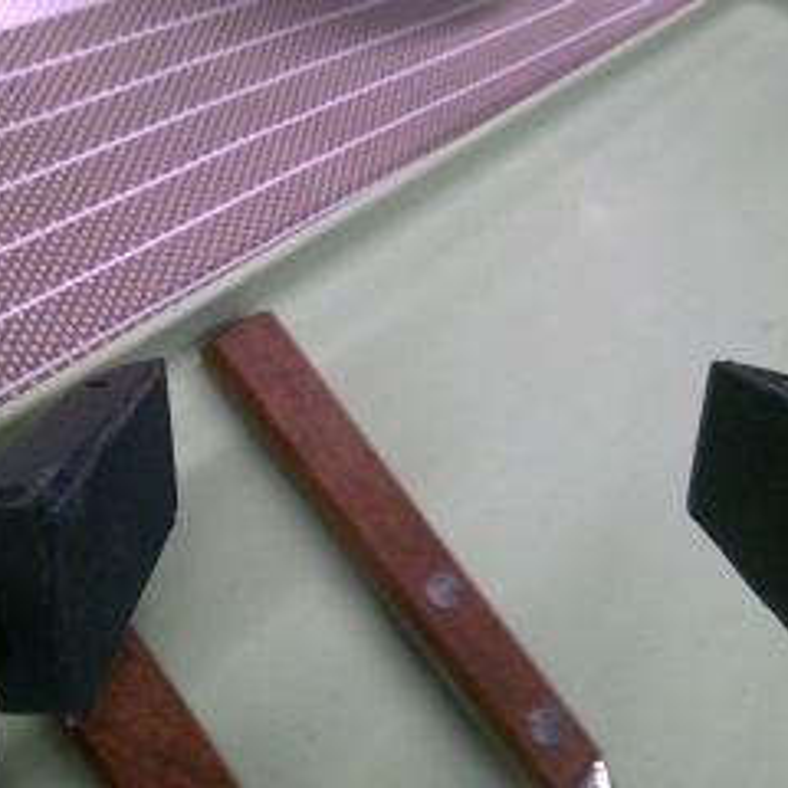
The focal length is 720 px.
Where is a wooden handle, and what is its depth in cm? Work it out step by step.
Pixel: (257, 362)
Edge pixels: (373, 586), (436, 539)
Span in the image = sqrt((436 - 373)^2 + (586 - 539)^2) = 79 px
Actual span ≈ 1.4 cm
Depth = focal length * actual span / span in the image = 720 * 1.4 / 79 = 12.8 cm
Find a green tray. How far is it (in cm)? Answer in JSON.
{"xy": [730, 205], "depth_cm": 22.2}
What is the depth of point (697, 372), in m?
0.18
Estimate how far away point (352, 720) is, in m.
0.12
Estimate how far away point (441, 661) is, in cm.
12.3
